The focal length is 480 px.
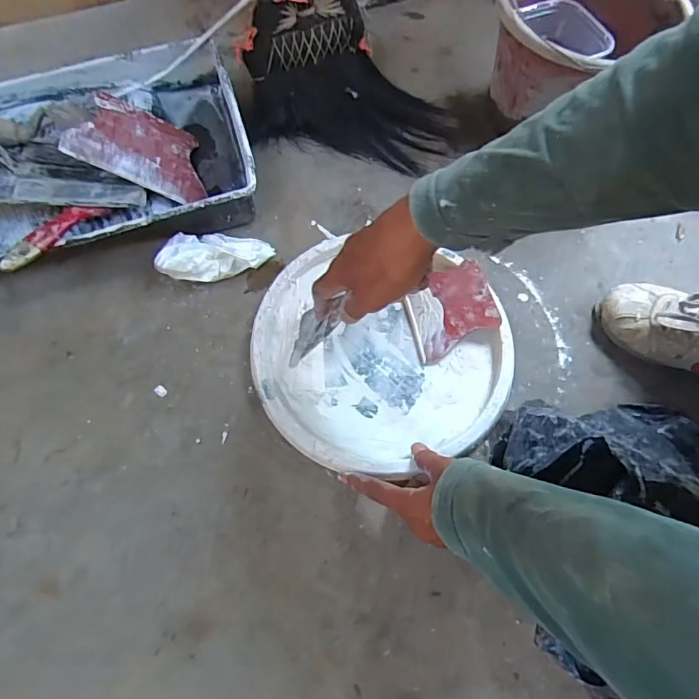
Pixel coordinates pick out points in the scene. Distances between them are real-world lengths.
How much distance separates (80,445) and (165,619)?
20.1 centimetres

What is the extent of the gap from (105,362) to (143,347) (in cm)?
4.4

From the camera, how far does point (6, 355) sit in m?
0.542

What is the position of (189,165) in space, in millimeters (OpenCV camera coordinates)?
(-214, -246, 636)

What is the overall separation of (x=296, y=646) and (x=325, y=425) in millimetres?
211

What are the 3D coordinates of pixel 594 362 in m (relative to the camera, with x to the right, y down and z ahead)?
(0.293, 0.016, 0.569)

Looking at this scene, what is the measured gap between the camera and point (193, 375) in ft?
1.783

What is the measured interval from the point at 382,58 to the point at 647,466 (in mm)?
667

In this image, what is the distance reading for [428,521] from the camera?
0.423m

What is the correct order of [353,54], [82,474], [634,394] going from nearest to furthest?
[82,474]
[634,394]
[353,54]

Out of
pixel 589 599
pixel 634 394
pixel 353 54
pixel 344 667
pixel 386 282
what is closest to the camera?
pixel 589 599

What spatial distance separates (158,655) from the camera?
43.4 cm

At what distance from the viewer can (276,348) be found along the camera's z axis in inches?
21.72

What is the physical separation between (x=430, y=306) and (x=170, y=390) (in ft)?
1.040

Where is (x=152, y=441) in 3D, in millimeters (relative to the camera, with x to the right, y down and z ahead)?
(-214, 100, 517)

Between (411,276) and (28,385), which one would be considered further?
(28,385)

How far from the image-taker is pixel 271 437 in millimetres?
525

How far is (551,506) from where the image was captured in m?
0.358

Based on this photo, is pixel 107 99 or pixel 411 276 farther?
pixel 107 99

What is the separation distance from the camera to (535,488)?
0.387m

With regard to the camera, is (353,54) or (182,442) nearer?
(182,442)

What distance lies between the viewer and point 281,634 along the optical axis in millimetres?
448

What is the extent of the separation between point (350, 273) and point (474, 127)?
0.456 meters
